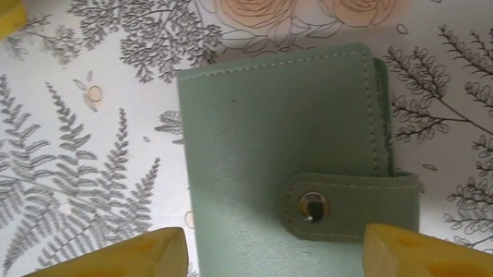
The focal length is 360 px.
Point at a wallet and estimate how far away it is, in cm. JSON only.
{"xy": [287, 130], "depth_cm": 12.0}
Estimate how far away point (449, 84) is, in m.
0.13
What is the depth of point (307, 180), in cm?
11.6
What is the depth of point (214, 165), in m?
0.13
